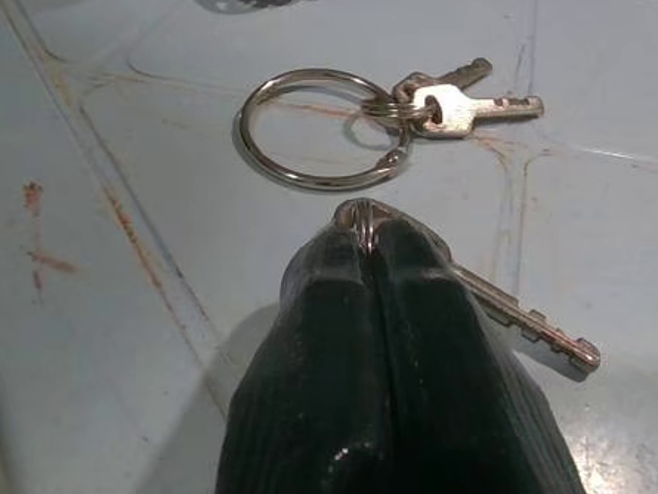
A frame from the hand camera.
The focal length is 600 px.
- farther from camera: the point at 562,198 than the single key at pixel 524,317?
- Yes.
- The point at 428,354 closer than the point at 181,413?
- Yes.
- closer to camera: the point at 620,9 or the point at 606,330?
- The nearer one is the point at 606,330.
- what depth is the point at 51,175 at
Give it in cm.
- I'd say 12.6 cm.
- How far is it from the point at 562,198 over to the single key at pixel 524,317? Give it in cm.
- Close to 4.0 cm.
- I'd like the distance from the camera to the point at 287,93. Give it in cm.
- Its depth is about 15.5 cm.
